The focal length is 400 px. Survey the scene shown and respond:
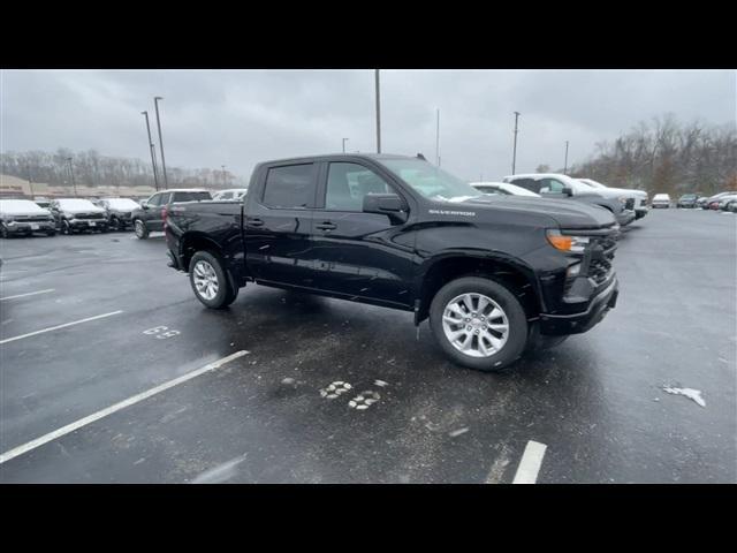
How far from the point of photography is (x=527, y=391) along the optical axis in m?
3.30

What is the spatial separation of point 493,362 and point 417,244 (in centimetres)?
126

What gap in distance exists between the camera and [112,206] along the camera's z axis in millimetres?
20156

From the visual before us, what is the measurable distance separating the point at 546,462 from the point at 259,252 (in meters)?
3.85

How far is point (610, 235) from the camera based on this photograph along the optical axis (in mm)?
3566

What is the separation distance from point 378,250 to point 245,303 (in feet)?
9.71

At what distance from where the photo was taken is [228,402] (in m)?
3.22

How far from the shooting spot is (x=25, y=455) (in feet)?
8.67

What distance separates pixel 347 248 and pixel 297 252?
734 mm

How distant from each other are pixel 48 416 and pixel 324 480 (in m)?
2.39

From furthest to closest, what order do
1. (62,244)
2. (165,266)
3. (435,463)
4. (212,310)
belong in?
(62,244) > (165,266) > (212,310) > (435,463)

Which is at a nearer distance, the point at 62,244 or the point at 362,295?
the point at 362,295

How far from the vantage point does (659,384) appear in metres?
3.40

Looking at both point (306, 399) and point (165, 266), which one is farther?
point (165, 266)

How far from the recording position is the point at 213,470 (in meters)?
2.42

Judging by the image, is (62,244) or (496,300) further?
(62,244)

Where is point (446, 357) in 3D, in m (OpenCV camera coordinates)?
(0.78, 0.81, 3.98)

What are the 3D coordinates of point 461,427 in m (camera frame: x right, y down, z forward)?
(0.66, 1.07, 2.82)

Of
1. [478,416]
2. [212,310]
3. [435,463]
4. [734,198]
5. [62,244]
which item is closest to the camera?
[435,463]

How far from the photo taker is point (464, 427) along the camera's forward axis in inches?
111

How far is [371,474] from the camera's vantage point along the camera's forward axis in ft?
7.81

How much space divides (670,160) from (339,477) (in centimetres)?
7564

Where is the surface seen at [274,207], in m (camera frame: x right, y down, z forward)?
(-1.14, -0.84, 4.86)
